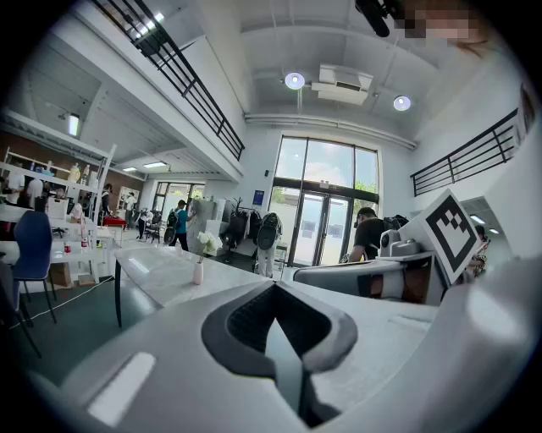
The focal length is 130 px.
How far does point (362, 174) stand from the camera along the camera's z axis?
3655 millimetres

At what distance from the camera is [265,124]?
13.507 ft

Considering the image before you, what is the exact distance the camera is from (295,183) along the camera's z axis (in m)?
3.954

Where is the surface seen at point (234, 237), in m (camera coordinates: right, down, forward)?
(-0.982, 0.472, 3.155)

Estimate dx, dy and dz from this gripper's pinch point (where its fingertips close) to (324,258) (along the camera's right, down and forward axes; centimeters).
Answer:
(156.7, 115.5, 353.1)

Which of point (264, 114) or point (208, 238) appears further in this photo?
point (264, 114)

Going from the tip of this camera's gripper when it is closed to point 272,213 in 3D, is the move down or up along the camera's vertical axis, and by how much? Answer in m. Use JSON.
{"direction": "up", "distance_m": 0.157}

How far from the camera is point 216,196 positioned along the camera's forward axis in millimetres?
4153

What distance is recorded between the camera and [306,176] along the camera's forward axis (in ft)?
12.931

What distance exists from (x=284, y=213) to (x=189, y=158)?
3362 millimetres

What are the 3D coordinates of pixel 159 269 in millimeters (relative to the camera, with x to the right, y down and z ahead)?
(-734, 330, 638)

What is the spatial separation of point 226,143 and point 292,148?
2.223 metres

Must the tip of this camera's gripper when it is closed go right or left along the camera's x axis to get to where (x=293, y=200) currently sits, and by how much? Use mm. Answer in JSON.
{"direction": "right", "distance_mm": 638}

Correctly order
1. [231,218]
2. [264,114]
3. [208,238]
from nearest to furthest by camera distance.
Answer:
[208,238]
[231,218]
[264,114]

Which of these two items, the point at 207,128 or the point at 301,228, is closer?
the point at 207,128

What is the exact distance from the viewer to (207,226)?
11.538 ft

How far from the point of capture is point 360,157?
3.717m

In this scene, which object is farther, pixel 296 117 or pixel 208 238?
pixel 296 117

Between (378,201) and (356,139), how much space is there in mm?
2221

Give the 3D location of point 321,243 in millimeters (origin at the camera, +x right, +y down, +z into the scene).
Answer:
(1463, 765, 3687)

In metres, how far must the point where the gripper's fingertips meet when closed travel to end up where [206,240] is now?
0.664

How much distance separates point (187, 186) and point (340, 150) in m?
6.018

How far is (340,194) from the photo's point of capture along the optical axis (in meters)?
3.681

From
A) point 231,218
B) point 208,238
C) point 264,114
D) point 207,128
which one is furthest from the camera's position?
point 264,114

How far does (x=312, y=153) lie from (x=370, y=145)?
2.135 m

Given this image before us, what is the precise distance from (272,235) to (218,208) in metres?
2.290

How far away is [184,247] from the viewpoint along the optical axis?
3.089 metres
